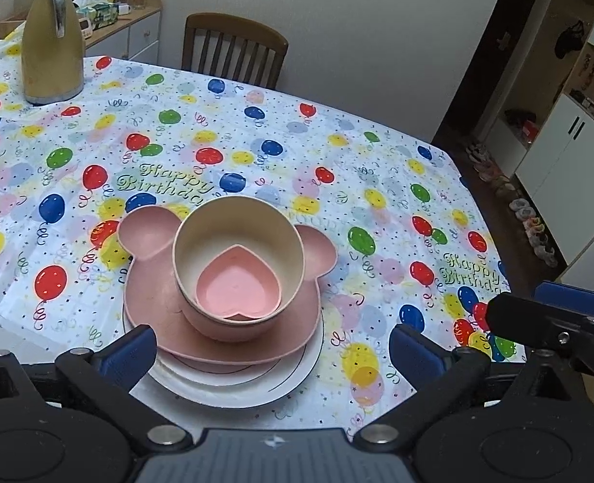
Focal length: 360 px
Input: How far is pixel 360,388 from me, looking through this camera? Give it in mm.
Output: Roughly 368 mm.
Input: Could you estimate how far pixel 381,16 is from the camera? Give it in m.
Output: Maybe 1.188 m.
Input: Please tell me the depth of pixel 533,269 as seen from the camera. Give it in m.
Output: Approximately 1.985 m.
